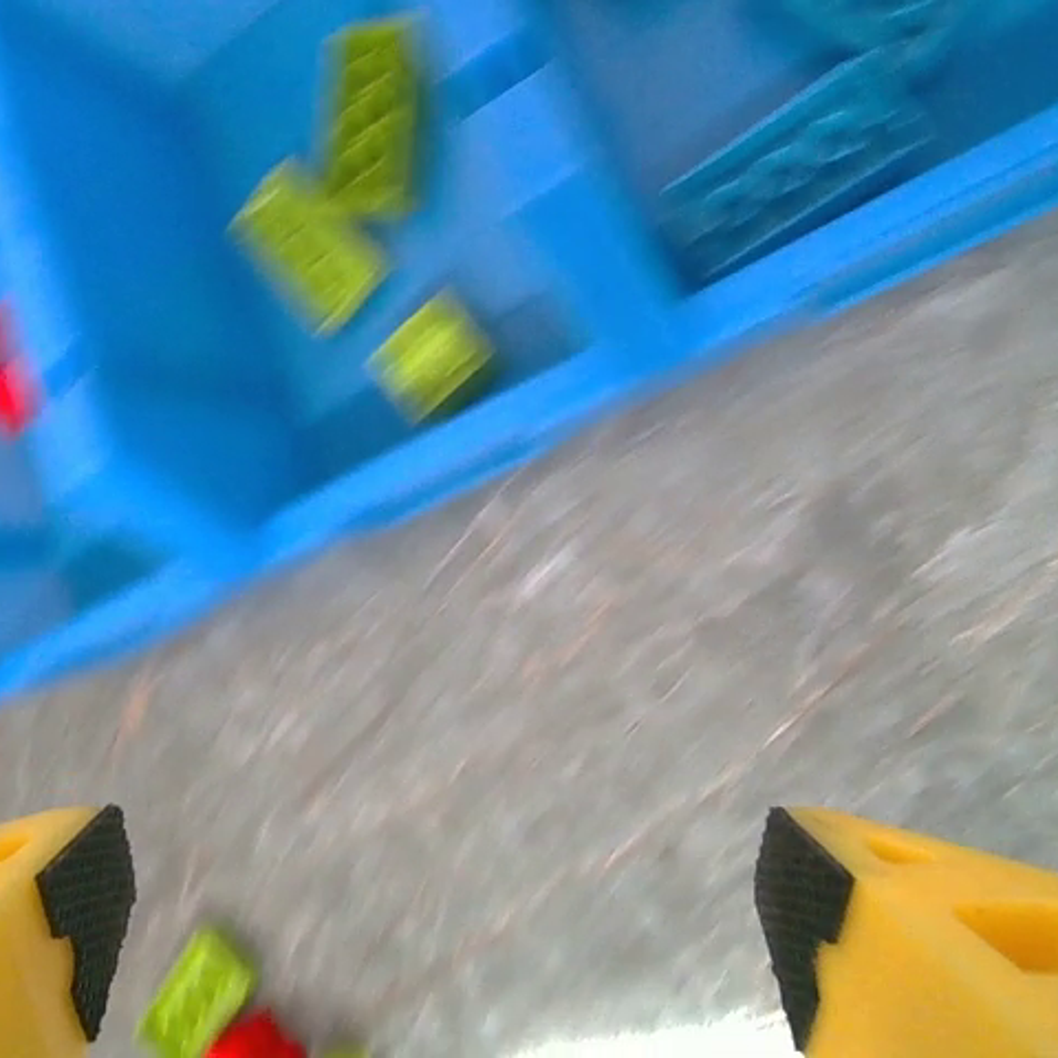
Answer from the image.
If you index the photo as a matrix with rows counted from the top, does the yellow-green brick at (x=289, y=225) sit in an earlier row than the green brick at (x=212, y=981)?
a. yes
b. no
a.
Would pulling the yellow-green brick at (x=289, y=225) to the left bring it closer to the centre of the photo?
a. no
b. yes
a.
